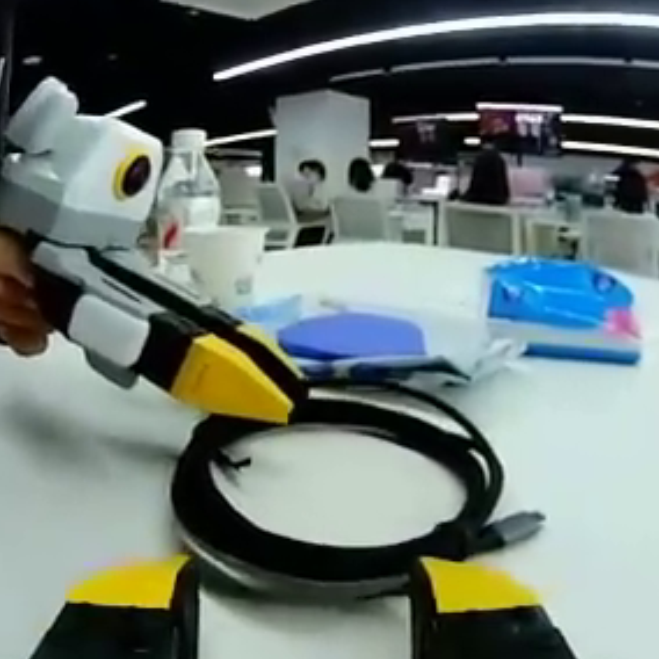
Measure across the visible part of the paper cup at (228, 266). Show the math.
True span: about 5.7 cm
Opposite edges: (189, 266), (256, 266)
Span in the image = 256 - 189 = 67 px
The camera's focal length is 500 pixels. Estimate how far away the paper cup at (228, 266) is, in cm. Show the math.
Distance = focal length * true span / span in the image = 500 * 5.7 / 67 = 42.5 cm
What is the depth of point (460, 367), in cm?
25.6
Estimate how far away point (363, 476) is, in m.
0.205
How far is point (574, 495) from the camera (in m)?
0.180
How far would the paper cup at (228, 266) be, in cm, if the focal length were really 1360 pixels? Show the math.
Distance = focal length * true span / span in the image = 1360 * 5.7 / 67 = 115.7 cm
